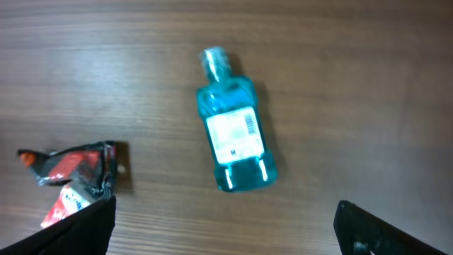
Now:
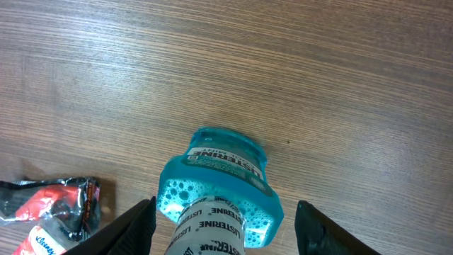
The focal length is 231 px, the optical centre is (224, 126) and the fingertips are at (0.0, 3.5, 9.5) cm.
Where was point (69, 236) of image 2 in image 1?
[92, 194]
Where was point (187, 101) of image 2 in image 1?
[178, 65]
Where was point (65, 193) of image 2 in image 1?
[87, 156]
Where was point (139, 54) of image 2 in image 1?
[137, 33]
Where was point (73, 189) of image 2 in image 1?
[94, 152]
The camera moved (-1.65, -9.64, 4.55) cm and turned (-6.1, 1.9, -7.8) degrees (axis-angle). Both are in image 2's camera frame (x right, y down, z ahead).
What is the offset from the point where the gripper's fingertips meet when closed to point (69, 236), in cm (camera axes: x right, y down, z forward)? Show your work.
Same point in image 1: (92, 194)
Lens distortion: small
With the camera's turn undone = (92, 194) rotated by (6.1, -1.9, 7.8) degrees = (78, 150)
Parallax in y = 150 - 236 = -86 px
Pixels from centre = 150 - 126 = 24 px
Depth = (focal length · move down - pixels from centre · move ahead) / parallax = (231 · (-9.64) - 24 · 4.55) / (-86) = (-2226.84 - 109.2) / (-86) = -2336.04 / (-86) = 27.2 cm
Right of the camera ≈ -18.6 cm
Down from the camera ≈ 13.2 cm
Offset = (right, down, depth) - fingertips = (-18.6, 13.2, 27.2) - (0.0, 3.5, 9.5) = (-18.6, 9.7, 17.7) cm
Would the fingertips close on that exact spot? no
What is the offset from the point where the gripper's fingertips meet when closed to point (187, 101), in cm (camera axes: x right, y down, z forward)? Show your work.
Same point in image 1: (178, 65)
Lens distortion: small
With the camera's turn undone = (178, 65) rotated by (6.1, -1.9, 7.8) degrees = (179, 31)
Parallax in y = 31 - 101 = -70 px
Pixels from centre = 31 - 126 = -95 px
Depth = (focal length · move down - pixels from centre · move ahead) / parallax = (231 · (-9.64) - (-95) · 4.55) / (-70) = (-2226.84 - (-432.25)) / (-70) = -1794.59 / (-70) = 25.6 cm
Right of the camera = (x - centre x) · depth / focal length = (187 - 224) · 25.6 / 231 = -4.1 cm
Down from the camera = (y - centre y) · depth / focal length = (101 - 126) · 25.6 / 231 = -2.8 cm
Offset = (right, down, depth) - fingertips = (-4.1, -2.8, 25.6) - (0.0, 3.5, 9.5) = (-4.1, -6.3, 16.1) cm
Would the fingertips close on that exact spot? no
